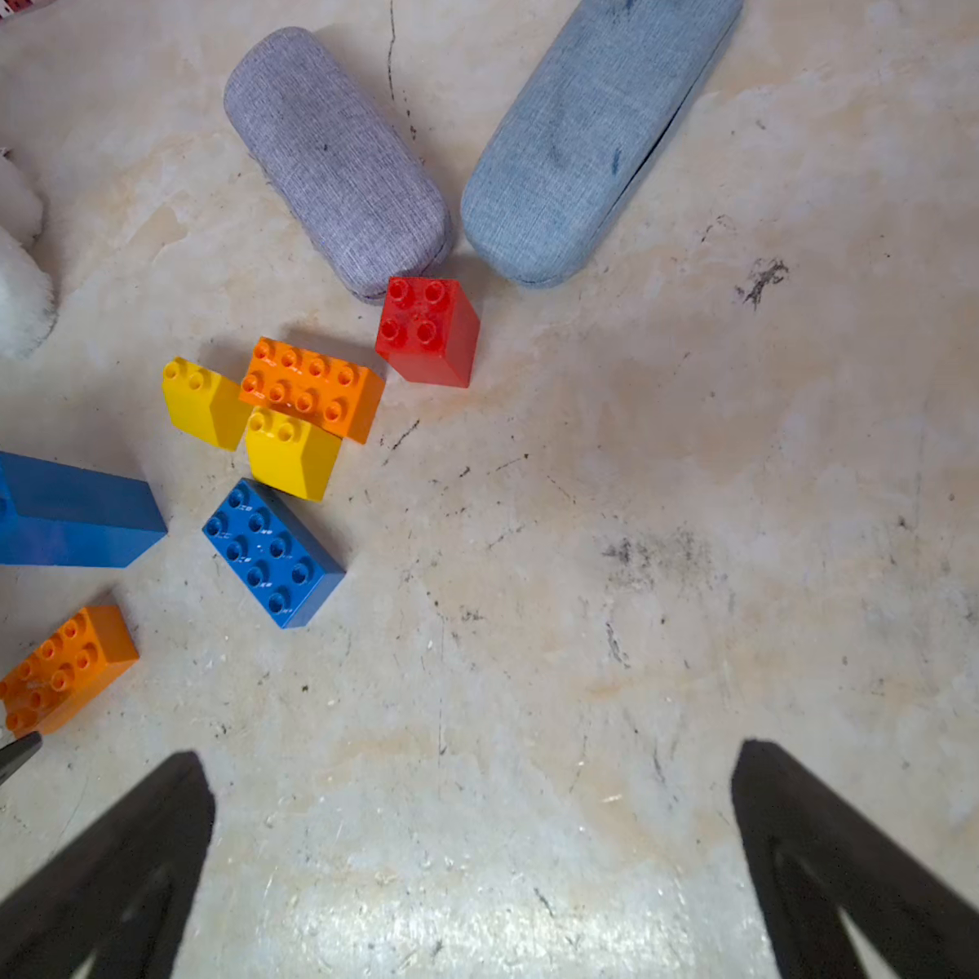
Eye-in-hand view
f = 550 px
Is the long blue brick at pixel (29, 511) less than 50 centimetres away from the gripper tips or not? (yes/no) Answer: yes
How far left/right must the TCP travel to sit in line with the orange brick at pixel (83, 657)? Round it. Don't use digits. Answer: nineteen centimetres to the left
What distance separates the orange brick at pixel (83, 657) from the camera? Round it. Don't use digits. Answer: twenty-seven centimetres
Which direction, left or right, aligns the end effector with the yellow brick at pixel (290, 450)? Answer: left
